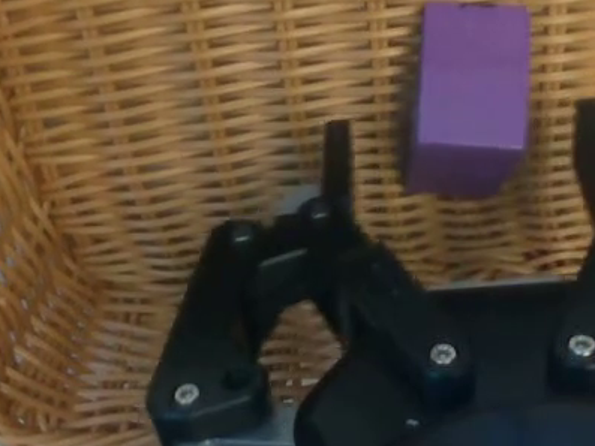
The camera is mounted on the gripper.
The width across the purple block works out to 1.3 in.
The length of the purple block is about 2.4 in.
